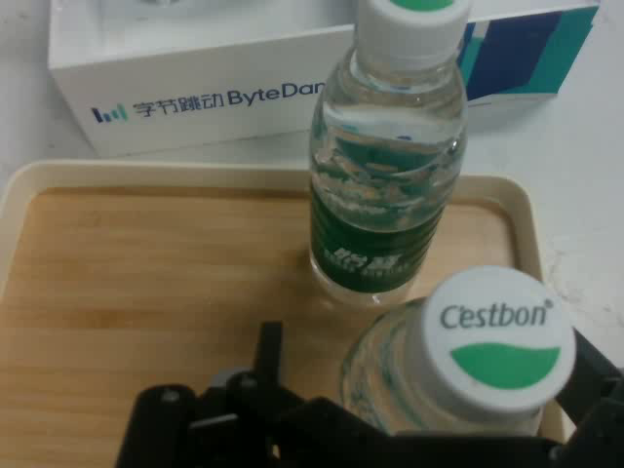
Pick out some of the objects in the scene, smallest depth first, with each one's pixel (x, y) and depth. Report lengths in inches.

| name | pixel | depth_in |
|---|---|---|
| white cardboard box | [136, 76] | 12.4 |
| wooden tray | [118, 281] | 13.0 |

